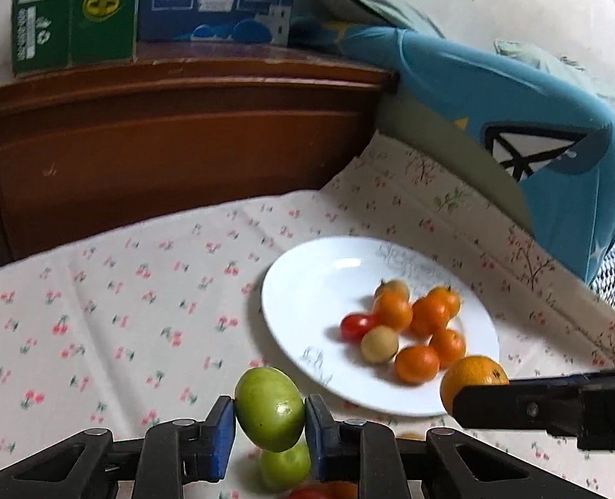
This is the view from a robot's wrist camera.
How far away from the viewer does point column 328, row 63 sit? Approximately 0.411m.
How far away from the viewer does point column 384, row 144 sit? Approximately 0.483m.
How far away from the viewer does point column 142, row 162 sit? Approximately 0.381m.
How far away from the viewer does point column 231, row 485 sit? Approximately 0.190m.
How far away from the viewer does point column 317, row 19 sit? Approximately 0.610m.
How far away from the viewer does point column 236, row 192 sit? Approximately 0.461m.
